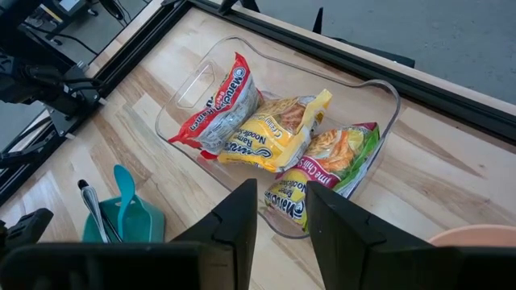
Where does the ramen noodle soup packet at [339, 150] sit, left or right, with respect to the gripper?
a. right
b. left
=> a
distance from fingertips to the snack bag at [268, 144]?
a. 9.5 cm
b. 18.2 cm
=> b
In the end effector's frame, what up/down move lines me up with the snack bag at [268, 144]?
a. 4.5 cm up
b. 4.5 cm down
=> b
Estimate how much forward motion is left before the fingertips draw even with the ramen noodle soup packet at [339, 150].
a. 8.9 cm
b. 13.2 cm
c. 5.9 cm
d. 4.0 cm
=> b
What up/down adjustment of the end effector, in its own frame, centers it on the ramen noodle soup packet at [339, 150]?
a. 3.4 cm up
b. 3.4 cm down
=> b
